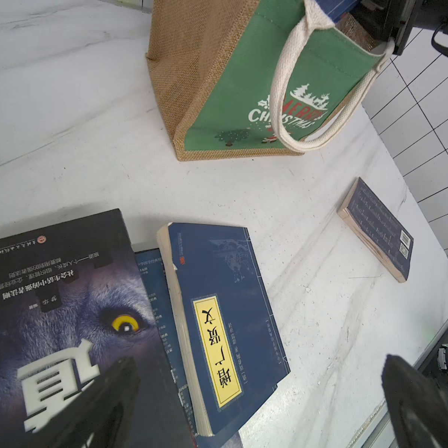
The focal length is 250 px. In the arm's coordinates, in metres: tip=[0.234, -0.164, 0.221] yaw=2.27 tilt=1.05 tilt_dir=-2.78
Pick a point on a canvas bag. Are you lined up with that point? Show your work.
Canvas bag: pixel (241, 61)
Where the gripper would land if lowered straight down: (167, 368)
Gap right in the image ≈ 0.007 m
Gap up in the image ≈ 0.245 m
Image right, in the arm's axes = (cos(yaw), sin(yaw)) = (cos(2.27), sin(2.27)) = (-0.644, 0.765)
Image up, in the arm's axes = (-sin(yaw), cos(yaw)) = (-0.765, -0.644)
Move = gap right · image right + gap up · image up = 0.007 · (-0.644, 0.765) + 0.245 · (-0.765, -0.644) = (-0.192, -0.152) m
New position = tip + move = (0.234, -0.164) + (-0.192, -0.152) = (0.042, -0.316) m
Distance to move = √((-0.192)² + (-0.152)²) = 0.245 m
Lined up (within 0.02 m)? 0.245 ≥ 0.02, so no
